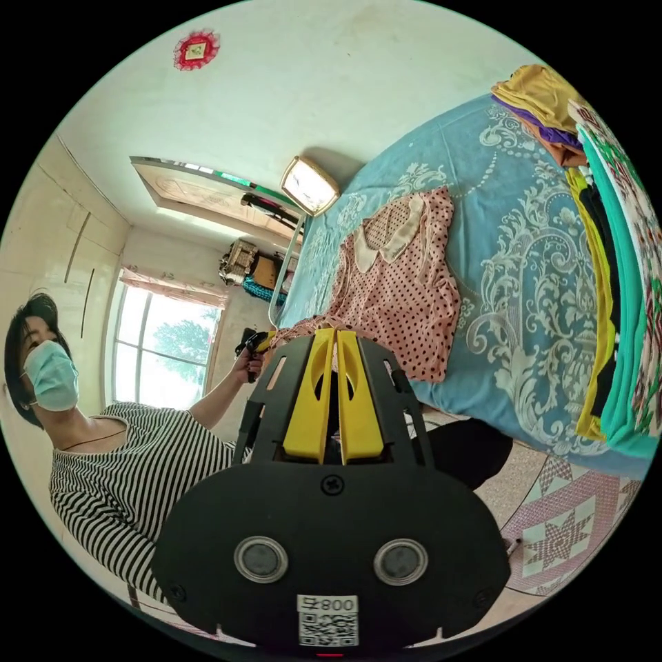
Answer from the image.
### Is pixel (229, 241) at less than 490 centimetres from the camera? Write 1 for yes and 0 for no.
1

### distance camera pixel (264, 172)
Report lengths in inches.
45.6

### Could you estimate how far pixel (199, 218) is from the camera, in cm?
206.4

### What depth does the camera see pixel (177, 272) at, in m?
2.917

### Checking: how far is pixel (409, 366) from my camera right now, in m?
0.409

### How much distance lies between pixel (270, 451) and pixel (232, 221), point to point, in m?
3.052

